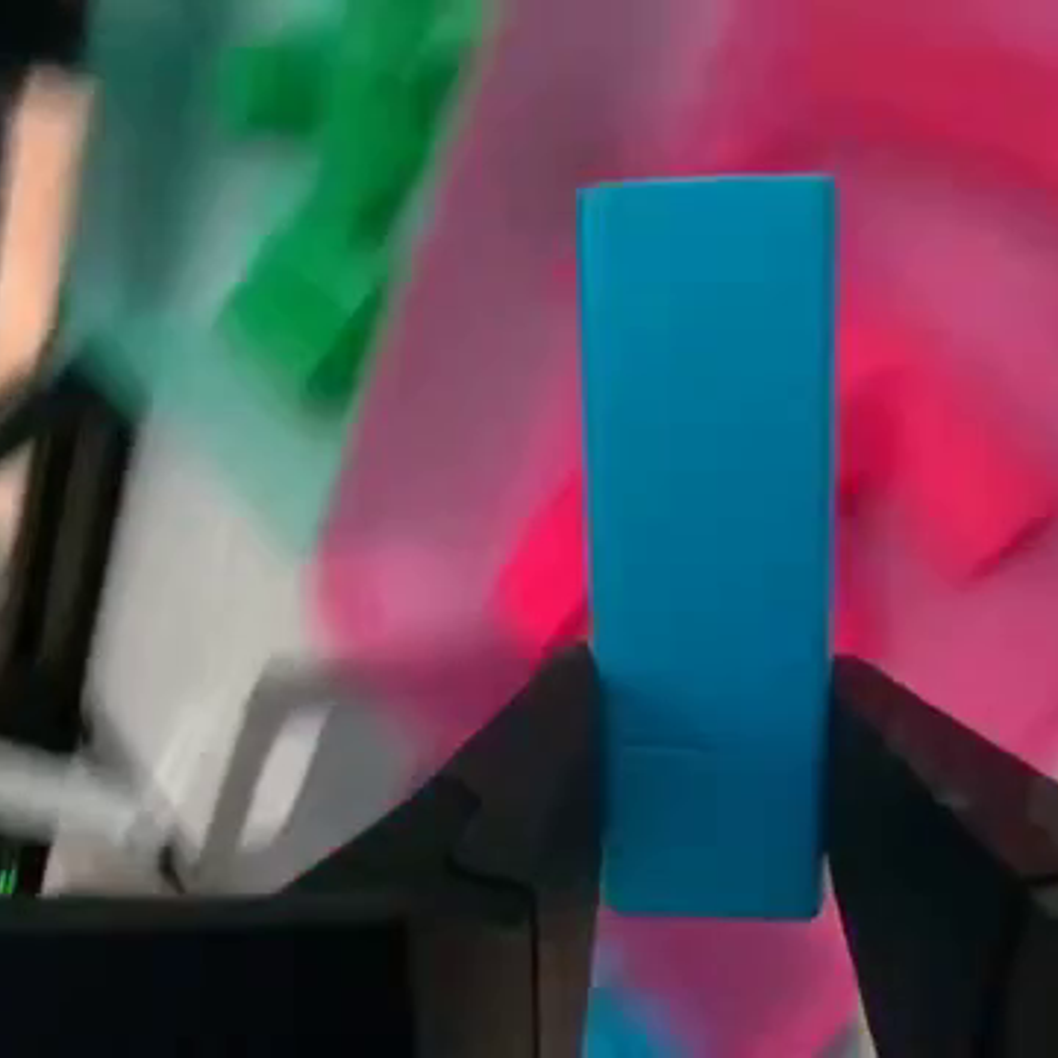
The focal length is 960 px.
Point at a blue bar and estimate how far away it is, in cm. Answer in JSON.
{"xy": [703, 251], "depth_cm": 8.1}
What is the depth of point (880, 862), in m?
0.082
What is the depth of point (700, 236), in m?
0.081
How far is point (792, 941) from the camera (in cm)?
25.7
